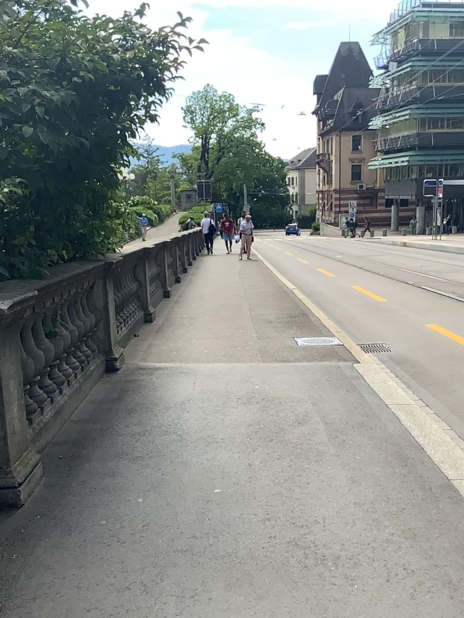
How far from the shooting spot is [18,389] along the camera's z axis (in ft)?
11.9

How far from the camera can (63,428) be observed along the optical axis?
15.6ft

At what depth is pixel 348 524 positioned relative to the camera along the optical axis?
3315 mm

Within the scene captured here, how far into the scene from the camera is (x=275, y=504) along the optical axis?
3534 mm

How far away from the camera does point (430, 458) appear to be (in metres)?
4.25

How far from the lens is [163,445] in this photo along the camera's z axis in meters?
4.41

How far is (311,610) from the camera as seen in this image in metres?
2.59

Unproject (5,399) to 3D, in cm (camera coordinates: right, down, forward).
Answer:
(-111, 44, 345)

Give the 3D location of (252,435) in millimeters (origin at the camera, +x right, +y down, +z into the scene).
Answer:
(132, 832, 4575)

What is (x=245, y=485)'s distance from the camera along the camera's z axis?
149 inches

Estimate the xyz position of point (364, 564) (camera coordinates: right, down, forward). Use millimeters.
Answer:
(563, 1088, 2937)

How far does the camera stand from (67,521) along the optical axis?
3334 millimetres
